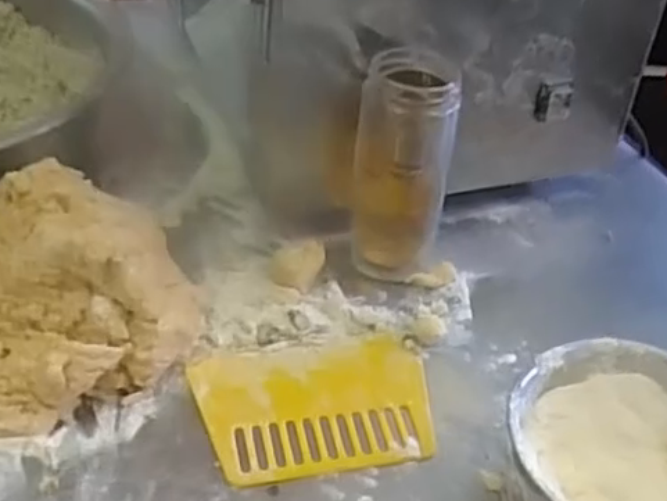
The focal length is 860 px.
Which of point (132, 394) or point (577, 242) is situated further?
point (577, 242)

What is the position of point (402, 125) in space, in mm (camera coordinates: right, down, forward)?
(53, -96, 661)

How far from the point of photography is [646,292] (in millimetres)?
771

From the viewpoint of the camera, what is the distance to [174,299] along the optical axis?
24.37 inches

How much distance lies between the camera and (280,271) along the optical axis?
70.8 cm

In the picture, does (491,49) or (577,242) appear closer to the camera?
(491,49)

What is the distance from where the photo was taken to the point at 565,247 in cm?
80.3

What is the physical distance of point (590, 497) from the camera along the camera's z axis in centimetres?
53.0

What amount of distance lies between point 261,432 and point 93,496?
114mm

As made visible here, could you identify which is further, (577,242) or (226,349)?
(577,242)

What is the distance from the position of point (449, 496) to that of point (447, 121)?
276 millimetres

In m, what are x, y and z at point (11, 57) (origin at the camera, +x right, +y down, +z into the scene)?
(-0.314, -0.189, 0.863)

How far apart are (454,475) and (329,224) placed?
28.3 cm

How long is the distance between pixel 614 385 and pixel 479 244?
0.25 m

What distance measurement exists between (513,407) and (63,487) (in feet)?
0.94

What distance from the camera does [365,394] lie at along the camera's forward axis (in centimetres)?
63.1

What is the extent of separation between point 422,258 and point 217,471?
10.46 inches

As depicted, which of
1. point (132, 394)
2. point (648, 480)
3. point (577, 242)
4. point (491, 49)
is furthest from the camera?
point (577, 242)

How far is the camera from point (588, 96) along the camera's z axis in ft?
2.53

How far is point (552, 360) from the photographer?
1.810ft

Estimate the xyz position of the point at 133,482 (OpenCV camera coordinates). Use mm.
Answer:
(-128, 149, 561)

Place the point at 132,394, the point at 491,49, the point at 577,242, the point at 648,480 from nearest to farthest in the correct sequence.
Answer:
the point at 648,480 → the point at 132,394 → the point at 491,49 → the point at 577,242

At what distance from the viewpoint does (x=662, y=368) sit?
1.825 feet
